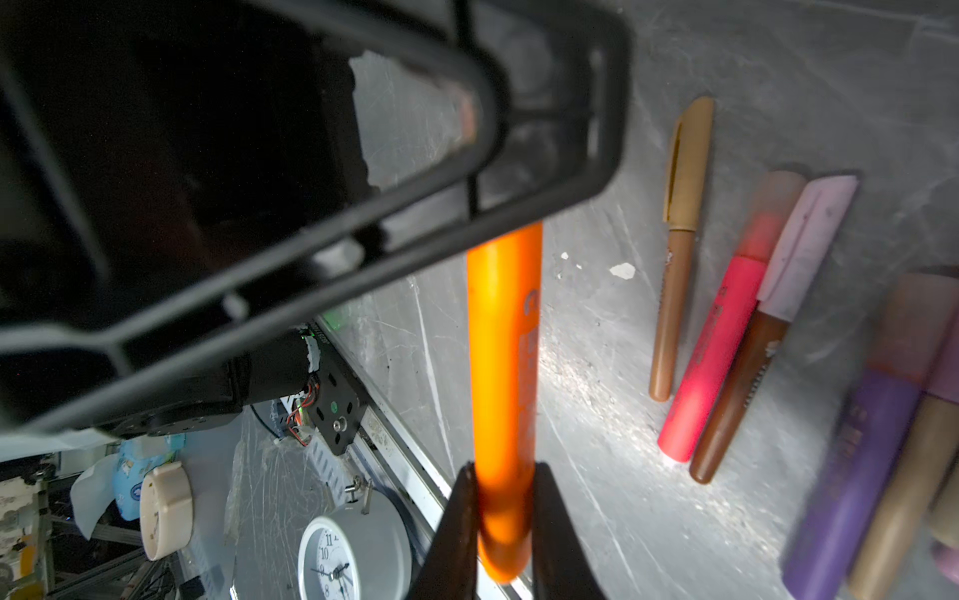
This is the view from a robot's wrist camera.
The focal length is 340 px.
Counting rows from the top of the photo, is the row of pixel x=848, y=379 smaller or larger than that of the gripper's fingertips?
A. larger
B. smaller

B

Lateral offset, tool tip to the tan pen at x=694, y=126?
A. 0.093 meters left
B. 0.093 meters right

B

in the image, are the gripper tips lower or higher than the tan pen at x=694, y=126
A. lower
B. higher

A

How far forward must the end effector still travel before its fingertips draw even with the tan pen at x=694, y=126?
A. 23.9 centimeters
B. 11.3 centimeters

B

